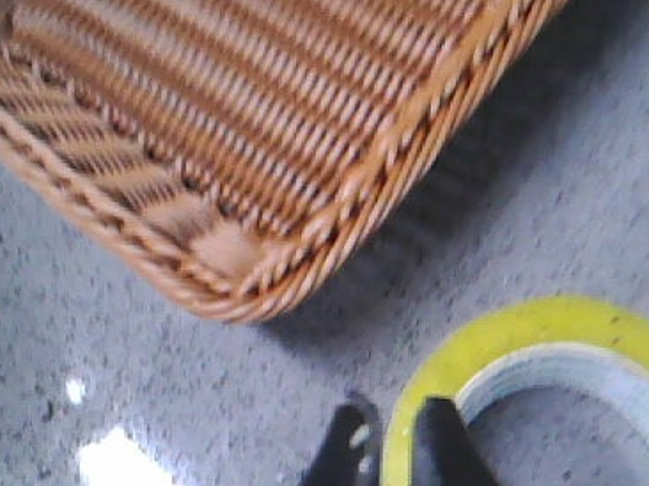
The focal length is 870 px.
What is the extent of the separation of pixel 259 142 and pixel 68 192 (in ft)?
0.277

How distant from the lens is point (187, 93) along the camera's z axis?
36.6cm

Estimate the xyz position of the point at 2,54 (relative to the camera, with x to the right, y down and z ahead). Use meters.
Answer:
(-0.137, -0.081, 0.382)

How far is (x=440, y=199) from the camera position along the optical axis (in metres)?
0.341

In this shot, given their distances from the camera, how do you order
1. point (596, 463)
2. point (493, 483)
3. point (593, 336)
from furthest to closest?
point (596, 463)
point (593, 336)
point (493, 483)

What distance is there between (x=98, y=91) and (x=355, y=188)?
148mm

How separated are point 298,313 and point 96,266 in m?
0.086

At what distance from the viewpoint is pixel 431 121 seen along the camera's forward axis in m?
0.282

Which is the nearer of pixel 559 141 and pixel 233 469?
pixel 233 469

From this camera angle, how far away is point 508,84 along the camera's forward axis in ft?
1.165

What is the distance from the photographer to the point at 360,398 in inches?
12.52

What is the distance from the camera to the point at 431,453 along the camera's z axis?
0.315 feet

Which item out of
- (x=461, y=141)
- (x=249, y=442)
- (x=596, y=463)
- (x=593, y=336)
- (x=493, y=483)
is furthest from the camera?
(x=461, y=141)

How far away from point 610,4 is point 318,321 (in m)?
0.183

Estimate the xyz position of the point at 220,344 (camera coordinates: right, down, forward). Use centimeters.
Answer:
(-3.9, 3.9, 33.6)

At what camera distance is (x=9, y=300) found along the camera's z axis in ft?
1.177

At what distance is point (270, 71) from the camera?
363 millimetres

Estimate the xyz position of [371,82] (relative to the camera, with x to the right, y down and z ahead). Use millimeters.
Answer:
(19, -66, 353)

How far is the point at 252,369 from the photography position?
0.330 meters

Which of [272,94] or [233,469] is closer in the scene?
[233,469]

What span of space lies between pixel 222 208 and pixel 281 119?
0.144 feet

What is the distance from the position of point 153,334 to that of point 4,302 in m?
0.065
